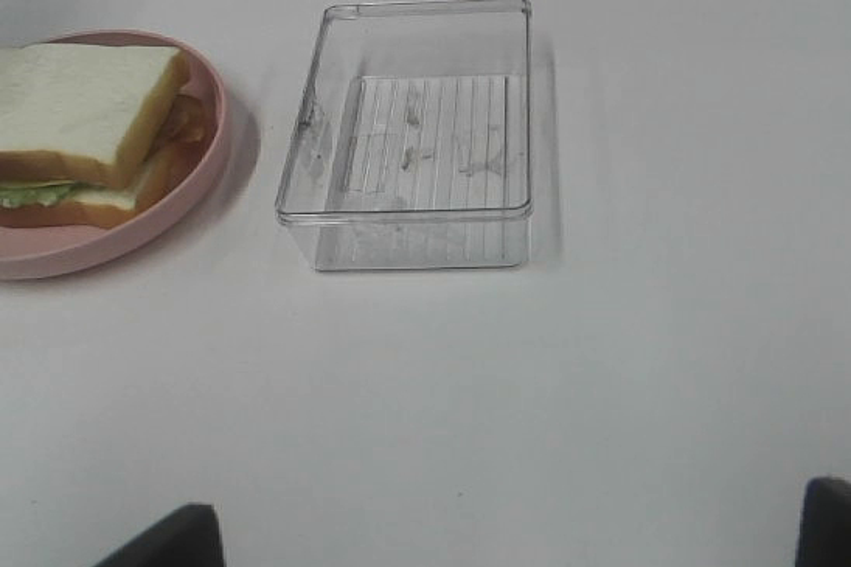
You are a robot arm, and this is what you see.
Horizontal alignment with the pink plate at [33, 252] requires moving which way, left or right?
left
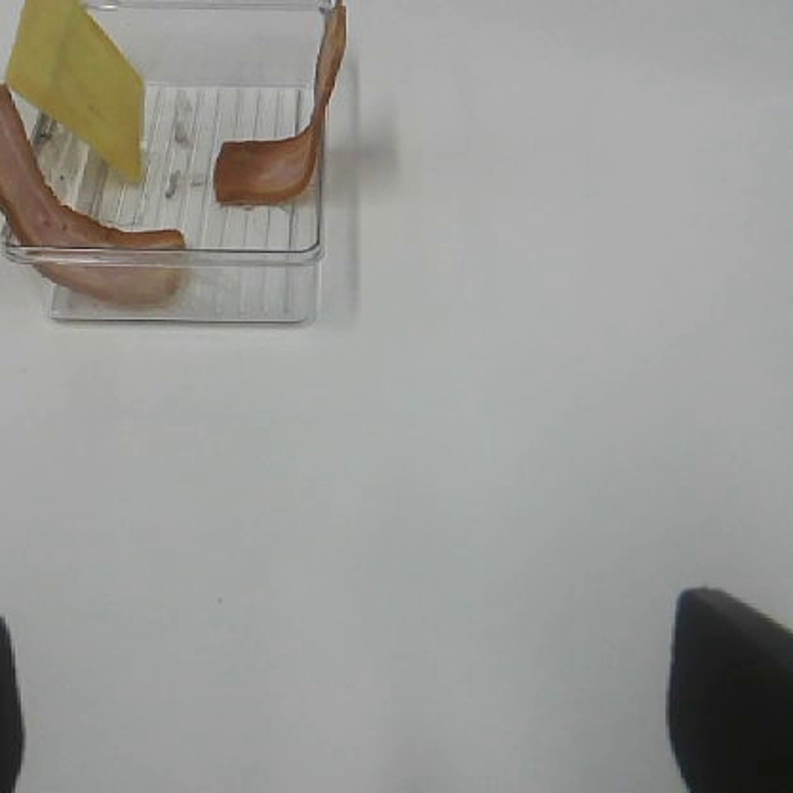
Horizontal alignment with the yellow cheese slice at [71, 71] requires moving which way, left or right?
left
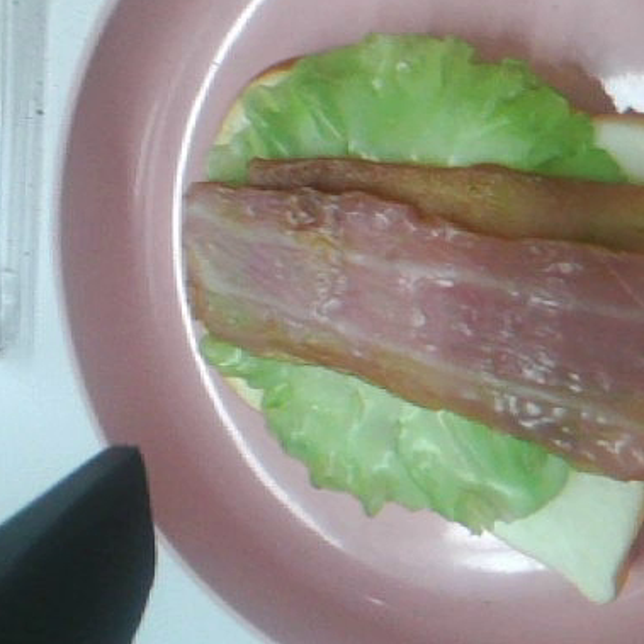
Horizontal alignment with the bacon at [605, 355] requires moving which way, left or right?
right
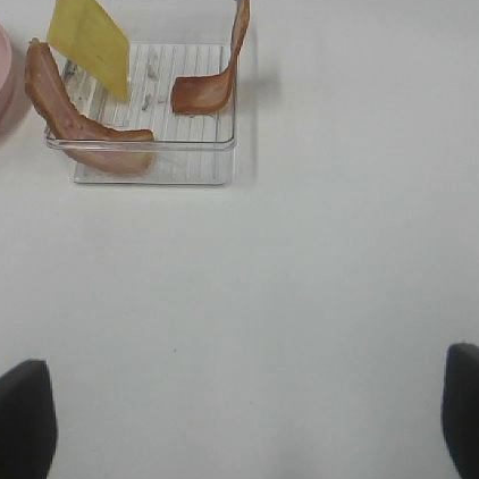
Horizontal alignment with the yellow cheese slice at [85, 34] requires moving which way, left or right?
left
